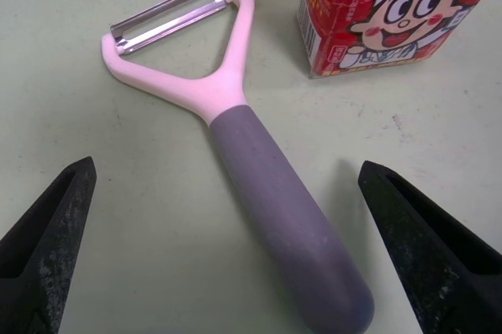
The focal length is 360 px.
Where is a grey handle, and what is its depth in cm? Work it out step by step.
Position in the image: (328, 288)
Endpoints: (263, 239), (319, 208)
Apparent span = √((319 - 263)² + (239 - 208)²) = 64 px
True span ≈ 2.1 cm
Depth = focal length × true span / apparent span = 360 × 2.1 / 64 = 11.8 cm
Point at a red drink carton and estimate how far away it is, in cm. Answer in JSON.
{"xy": [377, 22], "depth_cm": 11.2}
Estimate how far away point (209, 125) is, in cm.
13.4
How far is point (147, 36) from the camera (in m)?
0.15
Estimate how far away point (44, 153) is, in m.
0.15
